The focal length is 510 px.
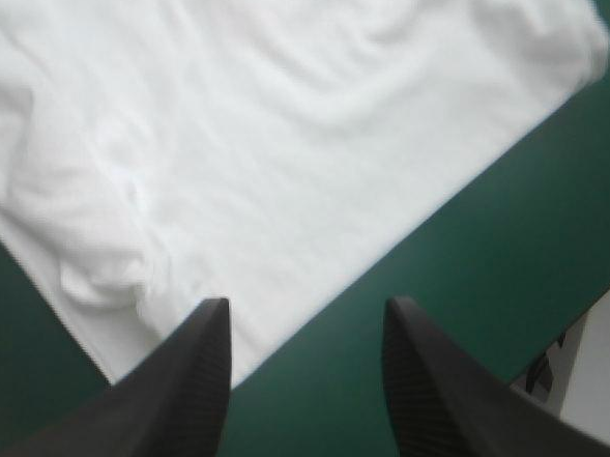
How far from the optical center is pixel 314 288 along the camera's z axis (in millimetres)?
339

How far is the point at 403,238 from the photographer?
0.36m

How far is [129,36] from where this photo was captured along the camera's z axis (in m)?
0.31

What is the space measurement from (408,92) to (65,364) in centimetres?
28.3

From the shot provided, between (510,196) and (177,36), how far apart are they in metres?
0.27

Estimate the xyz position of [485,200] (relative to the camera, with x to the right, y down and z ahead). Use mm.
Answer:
(135, -21, 384)

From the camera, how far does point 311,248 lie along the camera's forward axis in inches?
13.41

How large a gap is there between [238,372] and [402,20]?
0.27 meters

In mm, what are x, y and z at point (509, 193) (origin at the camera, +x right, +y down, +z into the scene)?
(155, -27, 390)

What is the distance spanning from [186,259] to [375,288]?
12.8cm

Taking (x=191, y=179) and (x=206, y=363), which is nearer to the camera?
(x=206, y=363)

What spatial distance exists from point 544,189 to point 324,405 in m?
0.23

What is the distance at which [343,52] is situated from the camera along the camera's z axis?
1.168 ft

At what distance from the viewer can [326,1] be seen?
354mm

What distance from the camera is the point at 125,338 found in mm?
301

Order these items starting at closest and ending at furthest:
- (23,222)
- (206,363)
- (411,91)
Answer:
(206,363) → (23,222) → (411,91)

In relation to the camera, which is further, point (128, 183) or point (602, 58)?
point (602, 58)

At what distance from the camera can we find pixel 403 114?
0.37 m

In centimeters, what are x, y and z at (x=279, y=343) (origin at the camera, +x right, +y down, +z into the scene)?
(-1.6, 7.3, 33.0)

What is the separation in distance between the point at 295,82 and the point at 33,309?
0.21 metres

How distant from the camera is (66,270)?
0.946 feet

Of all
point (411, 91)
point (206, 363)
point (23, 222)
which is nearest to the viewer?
point (206, 363)

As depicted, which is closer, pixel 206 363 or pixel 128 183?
pixel 206 363
